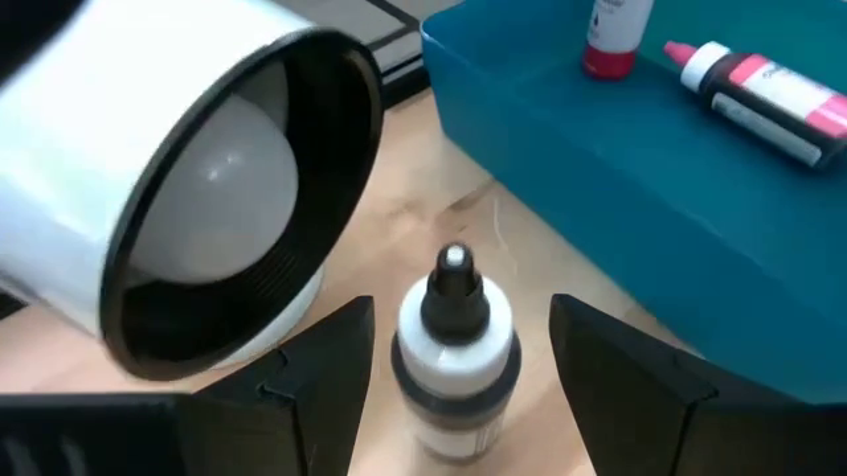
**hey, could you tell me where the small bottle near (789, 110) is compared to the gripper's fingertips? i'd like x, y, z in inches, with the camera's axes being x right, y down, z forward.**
7.3, -3.6, 4.7

